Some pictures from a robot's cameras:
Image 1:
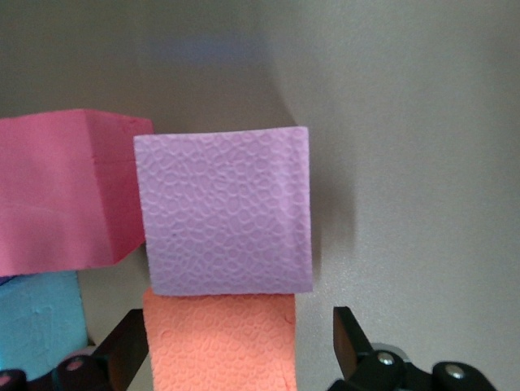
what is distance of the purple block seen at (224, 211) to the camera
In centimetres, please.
10.7

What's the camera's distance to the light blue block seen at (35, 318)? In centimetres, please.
15.2

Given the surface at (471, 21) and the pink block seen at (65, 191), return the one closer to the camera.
pink block seen at (65, 191)

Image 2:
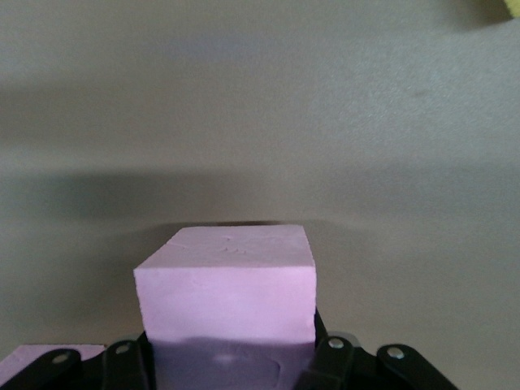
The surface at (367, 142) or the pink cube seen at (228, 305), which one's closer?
pink cube seen at (228, 305)

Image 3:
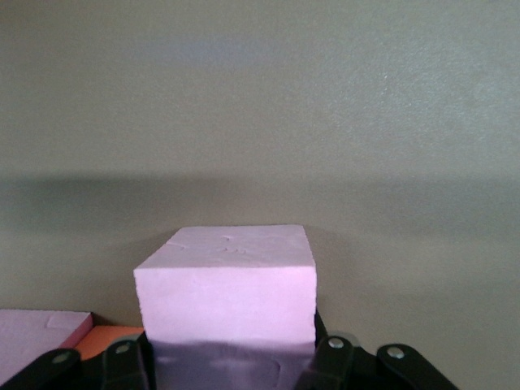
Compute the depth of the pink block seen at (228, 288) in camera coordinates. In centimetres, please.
10.5

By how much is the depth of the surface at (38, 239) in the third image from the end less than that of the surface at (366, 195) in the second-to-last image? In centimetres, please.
7.6

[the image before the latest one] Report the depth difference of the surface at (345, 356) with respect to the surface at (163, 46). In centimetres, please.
-7.5

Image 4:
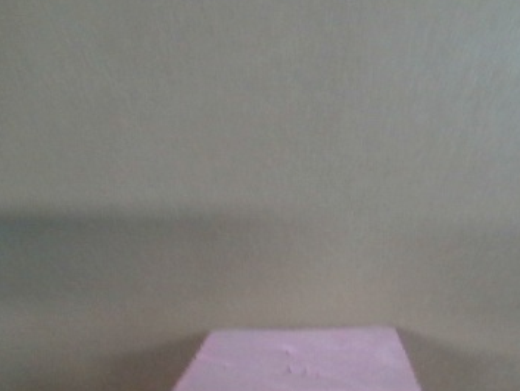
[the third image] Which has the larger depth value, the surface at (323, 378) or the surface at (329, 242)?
surface at (329, 242)

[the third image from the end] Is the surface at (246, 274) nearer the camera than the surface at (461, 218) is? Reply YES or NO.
YES

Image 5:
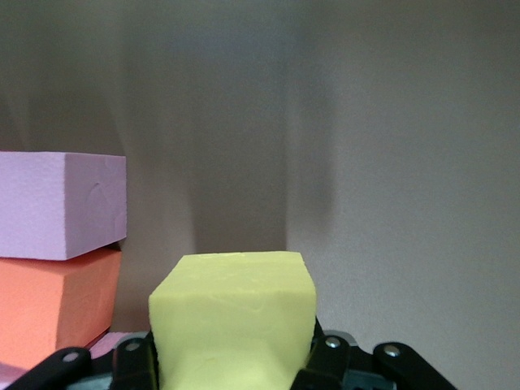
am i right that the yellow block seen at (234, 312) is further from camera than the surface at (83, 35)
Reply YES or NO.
NO

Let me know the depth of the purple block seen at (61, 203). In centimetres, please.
16.8

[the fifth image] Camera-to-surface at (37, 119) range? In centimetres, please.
23.5

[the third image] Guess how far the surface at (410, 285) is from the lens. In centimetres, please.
17.0

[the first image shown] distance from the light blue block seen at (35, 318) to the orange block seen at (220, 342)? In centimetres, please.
10.2

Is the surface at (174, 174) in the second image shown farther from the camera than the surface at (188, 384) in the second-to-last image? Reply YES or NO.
YES

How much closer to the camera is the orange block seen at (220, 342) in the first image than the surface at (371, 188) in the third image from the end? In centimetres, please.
4.5

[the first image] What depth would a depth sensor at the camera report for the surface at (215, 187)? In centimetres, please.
10.6

